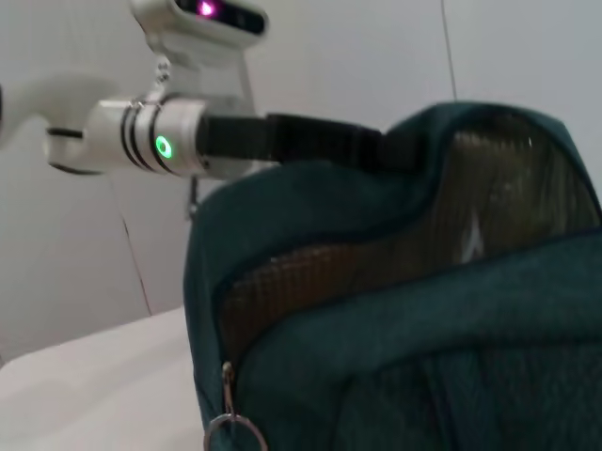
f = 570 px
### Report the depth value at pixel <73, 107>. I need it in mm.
433 mm.

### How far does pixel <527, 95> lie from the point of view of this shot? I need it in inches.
23.0 in.

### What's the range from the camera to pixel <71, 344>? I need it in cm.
70.4 cm.

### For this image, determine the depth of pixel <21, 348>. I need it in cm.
137.4 cm.

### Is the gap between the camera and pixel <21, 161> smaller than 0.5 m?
No.

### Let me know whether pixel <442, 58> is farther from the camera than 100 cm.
No.

